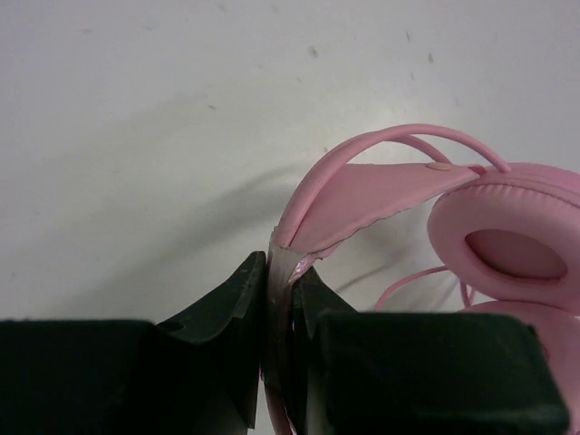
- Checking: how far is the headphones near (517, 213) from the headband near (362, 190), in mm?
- Estimated: 94 millimetres.
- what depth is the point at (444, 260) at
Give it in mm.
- 230 millimetres.
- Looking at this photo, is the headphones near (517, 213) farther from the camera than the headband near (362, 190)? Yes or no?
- yes
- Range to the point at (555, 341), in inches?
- I'd estimate 7.5 inches.
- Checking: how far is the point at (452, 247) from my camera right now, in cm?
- About 21.7 centimetres from the camera.
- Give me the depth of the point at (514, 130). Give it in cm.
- 32.5 centimetres or so.
